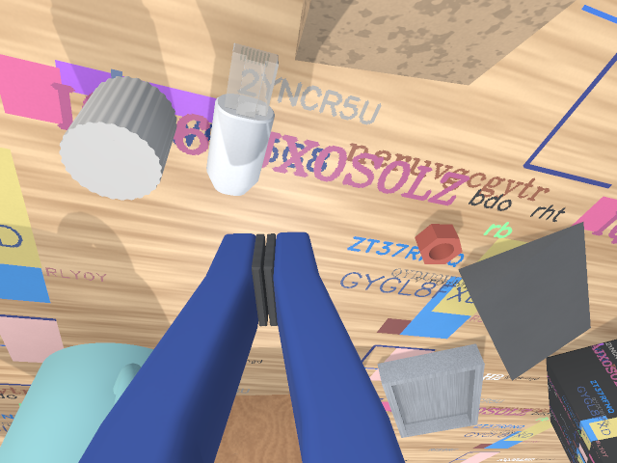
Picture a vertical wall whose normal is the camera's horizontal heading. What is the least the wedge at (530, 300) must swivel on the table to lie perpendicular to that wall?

26 degrees

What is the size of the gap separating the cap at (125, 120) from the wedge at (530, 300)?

0.138 metres

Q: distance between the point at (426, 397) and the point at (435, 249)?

0.167 metres

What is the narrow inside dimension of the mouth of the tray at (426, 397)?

0.052 metres

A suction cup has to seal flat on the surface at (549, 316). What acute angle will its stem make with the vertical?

17 degrees

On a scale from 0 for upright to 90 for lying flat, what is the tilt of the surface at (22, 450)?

2 degrees

